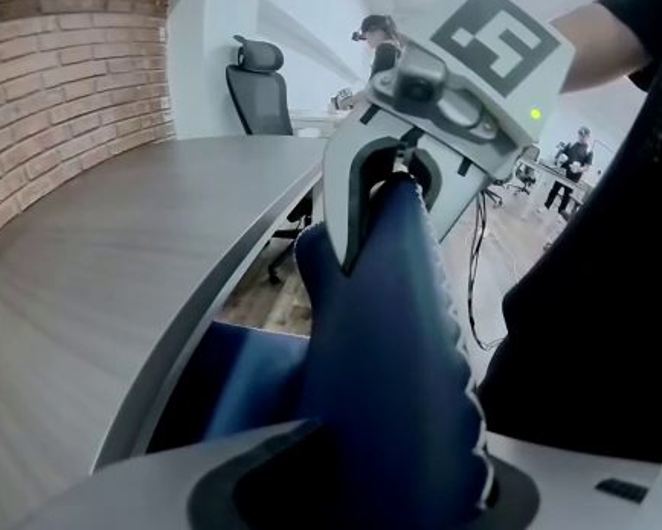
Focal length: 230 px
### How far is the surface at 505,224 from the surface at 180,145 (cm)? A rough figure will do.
287cm.

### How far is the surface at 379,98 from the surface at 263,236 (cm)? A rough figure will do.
18cm.

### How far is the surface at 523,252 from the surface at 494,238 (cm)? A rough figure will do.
31cm.

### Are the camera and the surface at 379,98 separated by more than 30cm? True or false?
False.

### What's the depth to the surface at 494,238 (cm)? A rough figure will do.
189cm.

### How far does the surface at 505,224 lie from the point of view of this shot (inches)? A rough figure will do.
86in.

